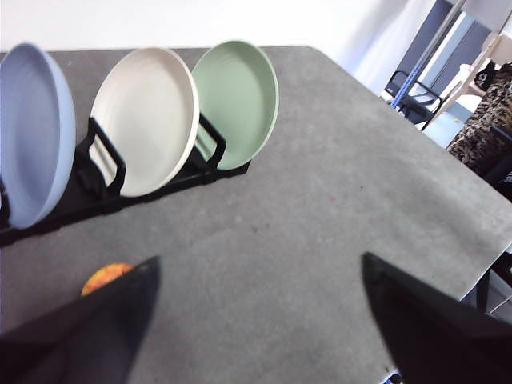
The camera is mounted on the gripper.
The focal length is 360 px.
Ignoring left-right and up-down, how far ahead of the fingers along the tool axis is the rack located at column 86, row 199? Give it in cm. 34.4 centimeters
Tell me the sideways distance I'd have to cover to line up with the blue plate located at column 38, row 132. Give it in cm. left by 25.9 centimeters
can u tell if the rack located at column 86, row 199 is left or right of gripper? left
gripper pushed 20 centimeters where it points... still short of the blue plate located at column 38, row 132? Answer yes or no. yes
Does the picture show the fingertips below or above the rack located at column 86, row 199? below
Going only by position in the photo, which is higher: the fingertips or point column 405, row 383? the fingertips
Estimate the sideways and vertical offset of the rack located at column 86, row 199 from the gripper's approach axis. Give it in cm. left by 23.4 centimeters, down by 10.7 centimeters
